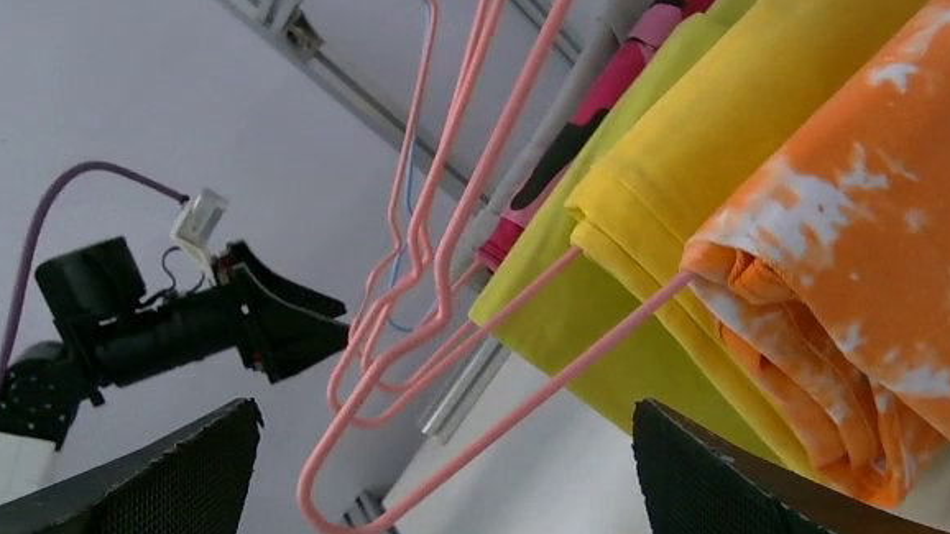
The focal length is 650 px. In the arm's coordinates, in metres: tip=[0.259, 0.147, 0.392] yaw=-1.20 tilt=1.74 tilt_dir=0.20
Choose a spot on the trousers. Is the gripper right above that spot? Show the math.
Trousers: pixel (862, 304)
Going straight down, the gripper lands: below the image
Gap right in the image ≈ 0.087 m
Gap up in the image ≈ 0.061 m
Image right, in the arm's axes = (cos(yaw), sin(yaw)) = (cos(-1.20), sin(-1.20)) = (0.362, -0.932)
Image up, in the arm's axes = (-sin(yaw), cos(yaw)) = (0.932, 0.362)
Move = gap right × image right + gap up × image up = 0.087 × (0.362, -0.932) + 0.061 × (0.932, 0.362) = (0.088, -0.059) m
Goal = tip + move = (0.259, 0.147) + (0.088, -0.059) = (0.347, 0.088) m
Distance to move = √(0.088² + (-0.059)²) = 0.106 m
Lined up (within 0.02 m)? 0.106 ≥ 0.02, so no
